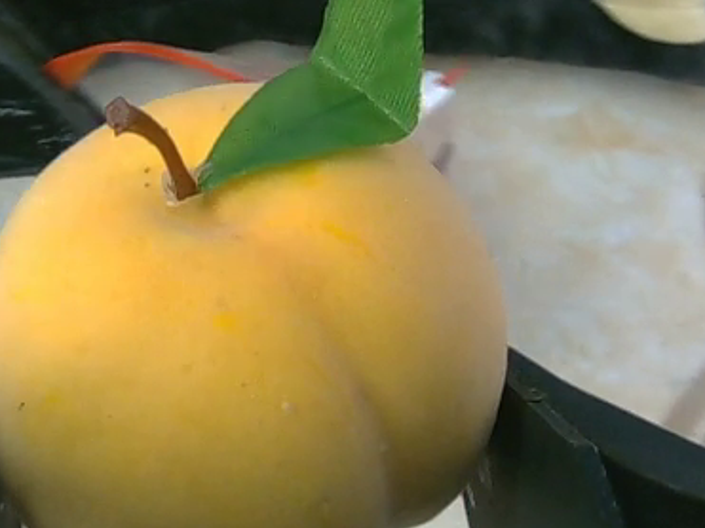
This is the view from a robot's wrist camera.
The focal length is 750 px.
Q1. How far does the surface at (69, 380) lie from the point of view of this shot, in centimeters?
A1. 8.5 cm

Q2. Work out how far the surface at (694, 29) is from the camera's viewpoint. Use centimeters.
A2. 39.8 cm

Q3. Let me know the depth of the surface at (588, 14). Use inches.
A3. 16.1 in

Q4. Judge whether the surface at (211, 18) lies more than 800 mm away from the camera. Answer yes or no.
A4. No

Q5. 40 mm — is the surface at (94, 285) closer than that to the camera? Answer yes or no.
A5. No

